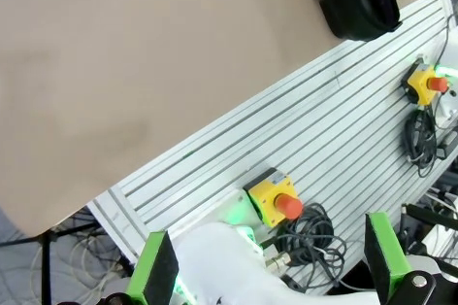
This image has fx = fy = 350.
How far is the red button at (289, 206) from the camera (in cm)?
61.6
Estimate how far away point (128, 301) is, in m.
0.095
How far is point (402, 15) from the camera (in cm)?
80.2
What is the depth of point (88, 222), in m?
1.195
